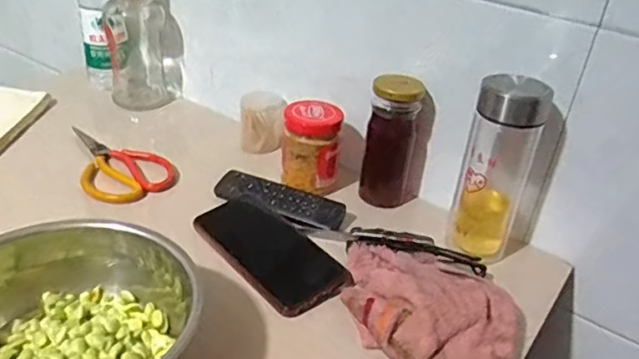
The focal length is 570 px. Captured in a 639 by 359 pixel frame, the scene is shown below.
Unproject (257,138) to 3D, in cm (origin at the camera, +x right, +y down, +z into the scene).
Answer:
(-8.1, -5.4, 74.7)

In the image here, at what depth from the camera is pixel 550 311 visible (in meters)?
0.658

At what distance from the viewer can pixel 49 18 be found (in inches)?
40.39

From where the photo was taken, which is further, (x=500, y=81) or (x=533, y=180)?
(x=533, y=180)

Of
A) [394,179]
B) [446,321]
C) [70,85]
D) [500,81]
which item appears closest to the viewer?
[446,321]

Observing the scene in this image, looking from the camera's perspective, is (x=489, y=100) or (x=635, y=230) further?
(x=635, y=230)

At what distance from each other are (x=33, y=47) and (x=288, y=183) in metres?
0.691

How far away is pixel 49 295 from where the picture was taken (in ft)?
1.542

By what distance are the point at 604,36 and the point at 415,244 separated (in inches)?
10.44

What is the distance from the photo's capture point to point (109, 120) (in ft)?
3.128

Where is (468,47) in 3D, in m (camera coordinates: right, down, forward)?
(0.153, -0.136, 0.590)

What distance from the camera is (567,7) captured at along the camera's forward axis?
560 millimetres

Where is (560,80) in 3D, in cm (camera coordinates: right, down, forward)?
(22.6, -9.3, 53.8)

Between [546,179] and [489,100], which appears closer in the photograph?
[489,100]

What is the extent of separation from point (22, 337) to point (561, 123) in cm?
50.7

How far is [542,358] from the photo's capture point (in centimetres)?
70.6

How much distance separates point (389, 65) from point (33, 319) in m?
0.455

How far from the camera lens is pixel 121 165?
68.8 cm

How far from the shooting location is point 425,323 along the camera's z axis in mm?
462

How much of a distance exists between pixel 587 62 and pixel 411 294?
0.257 meters

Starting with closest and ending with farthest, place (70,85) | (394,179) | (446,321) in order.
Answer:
(446,321) < (394,179) < (70,85)

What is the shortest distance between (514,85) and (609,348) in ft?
1.096

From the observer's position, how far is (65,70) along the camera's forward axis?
1.053 m
